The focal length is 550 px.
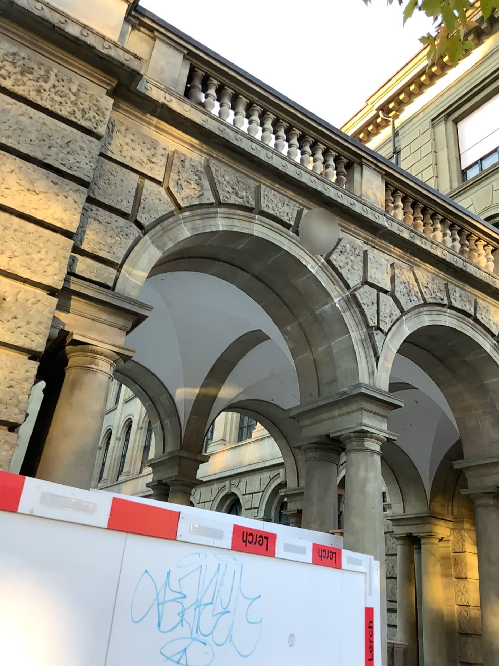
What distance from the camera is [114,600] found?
8.65 feet

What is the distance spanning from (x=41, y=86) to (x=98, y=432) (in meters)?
2.85

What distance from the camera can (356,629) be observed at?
460cm

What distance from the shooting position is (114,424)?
429 centimetres

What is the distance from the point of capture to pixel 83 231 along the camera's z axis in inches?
174

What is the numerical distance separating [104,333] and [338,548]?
256 centimetres

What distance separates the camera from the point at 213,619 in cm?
319

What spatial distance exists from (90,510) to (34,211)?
247 cm

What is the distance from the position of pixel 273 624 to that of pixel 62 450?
6.15 feet

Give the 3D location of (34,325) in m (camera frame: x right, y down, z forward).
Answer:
(-1.51, -0.01, 3.90)

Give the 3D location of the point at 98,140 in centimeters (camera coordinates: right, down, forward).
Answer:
(-129, -160, 476)

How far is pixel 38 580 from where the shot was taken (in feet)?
7.69

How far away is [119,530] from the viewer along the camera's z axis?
274 centimetres

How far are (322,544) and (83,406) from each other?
6.94 feet

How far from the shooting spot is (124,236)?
480 cm

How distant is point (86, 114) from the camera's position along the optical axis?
4730 millimetres

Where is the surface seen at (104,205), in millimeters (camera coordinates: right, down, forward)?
(-1224, -1020, 4684)
